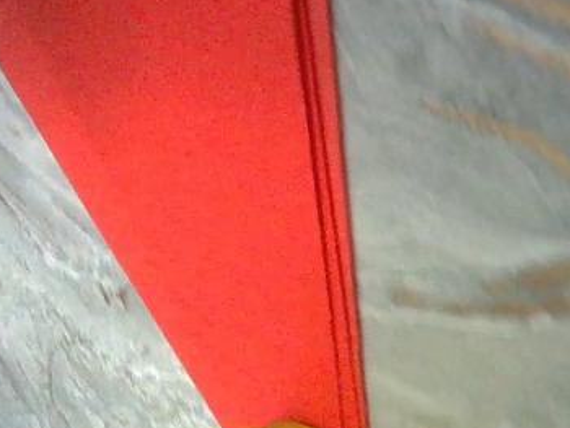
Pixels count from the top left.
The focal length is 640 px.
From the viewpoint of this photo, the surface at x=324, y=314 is 3.3in away.
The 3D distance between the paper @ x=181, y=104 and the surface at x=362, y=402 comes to 2.0in.
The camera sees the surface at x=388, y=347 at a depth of 3.0in.
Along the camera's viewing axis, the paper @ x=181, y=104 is 3.8in out.
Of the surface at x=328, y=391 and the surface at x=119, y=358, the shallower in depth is the surface at x=328, y=391.
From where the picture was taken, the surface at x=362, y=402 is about 3.2in away.
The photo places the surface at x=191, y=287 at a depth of 4.1in.
